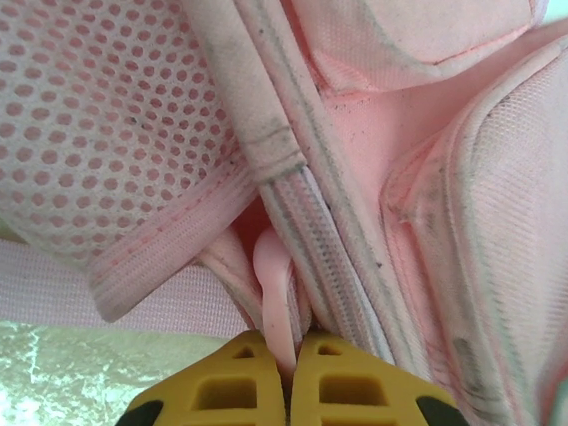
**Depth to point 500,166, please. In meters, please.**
0.112 meters

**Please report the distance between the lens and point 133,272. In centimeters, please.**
7.8 centimeters

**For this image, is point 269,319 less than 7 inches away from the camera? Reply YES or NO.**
YES

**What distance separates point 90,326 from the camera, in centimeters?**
14.3 centimeters

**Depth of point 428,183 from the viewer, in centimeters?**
10.8 centimeters

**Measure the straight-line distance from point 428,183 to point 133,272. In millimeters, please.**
79 millimeters

